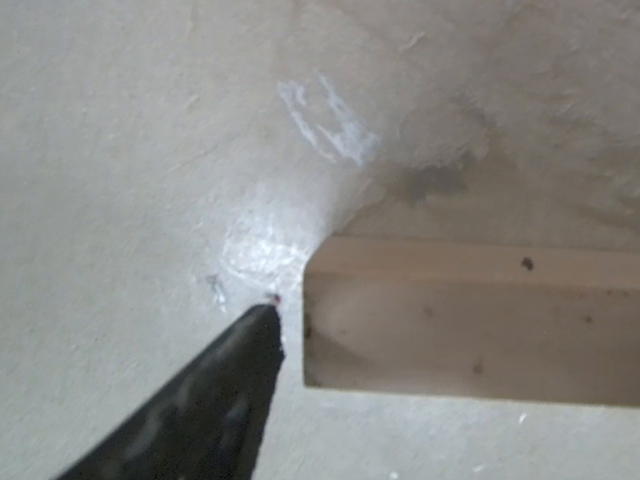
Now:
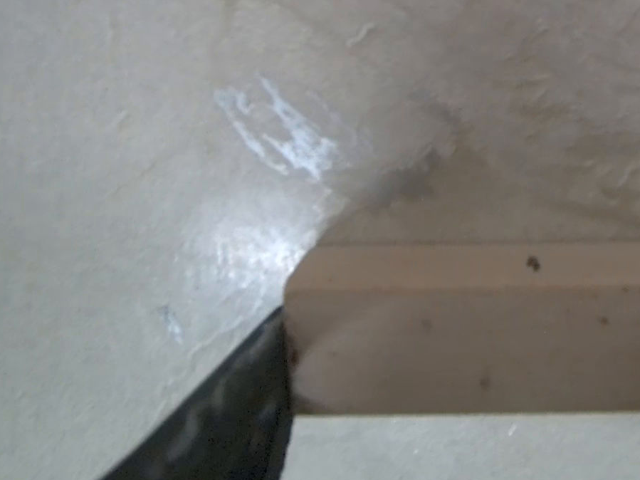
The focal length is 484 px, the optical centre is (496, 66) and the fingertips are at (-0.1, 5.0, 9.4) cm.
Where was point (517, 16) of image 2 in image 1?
[552, 36]
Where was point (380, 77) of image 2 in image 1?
[425, 81]
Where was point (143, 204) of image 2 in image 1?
[203, 180]
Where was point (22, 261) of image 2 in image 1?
[89, 223]
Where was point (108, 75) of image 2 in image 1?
[184, 61]
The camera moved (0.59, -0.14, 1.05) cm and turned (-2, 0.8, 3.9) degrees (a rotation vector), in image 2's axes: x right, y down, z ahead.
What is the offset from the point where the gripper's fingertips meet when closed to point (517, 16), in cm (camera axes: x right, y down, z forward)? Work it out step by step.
Match in image 1: (552, 36)
Lens distortion: small
With the camera's turn undone = (552, 36) rotated by (2, -0.8, -3.9) degrees = (543, 16)
Parallax in x = 543 - 517 = 26 px
Pixels from centre = 543 - 496 = 47 px
Depth = (focal length * move right - pixels from centre * move ahead) / parallax = (484 * 0.59 - 47 * 1.05) / 26 = (285.56 - 49.35) / 26 = 236.21 / 26 = 9.1 cm
Right of the camera = (x - centre x) * depth / focal length = (517 - 496) * 9.1 / 484 = 0.4 cm
Down from the camera = (y - centre y) * depth / focal length = (16 - 66) * 9.1 / 484 = -0.9 cm
Offset = (right, down, depth) - fingertips = (0.4, -0.9, 9.1) - (-0.1, 5.0, 9.4) = (0.5, -5.9, -0.3) cm
Between the fingers? no
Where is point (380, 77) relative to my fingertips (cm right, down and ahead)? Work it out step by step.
Match in image 1: (425, 81)
Lens distortion: small
With the camera's turn undone = (425, 81) rotated by (2, -0.8, -3.9) degrees = (419, 69)
Parallax in x = 419 - 380 = 39 px
Pixels from centre = 419 - 496 = -77 px
Depth = (focal length * move right - pixels from centre * move ahead) / parallax = (484 * 0.59 - (-77) * 1.05) / 39 = (285.56 - (-80.85)) / 39 = 366.41 / 39 = 9.4 cm
Right of the camera = (x - centre x) * depth / focal length = (380 - 496) * 9.4 / 484 = -2.3 cm
Down from the camera = (y - centre y) * depth / focal length = (77 - 66) * 9.4 / 484 = 0.2 cm
Offset = (right, down, depth) - fingertips = (-2.3, 0.2, 9.4) - (-0.1, 5.0, 9.4) = (-2.2, -4.8, 0.0) cm
Between the fingers? no
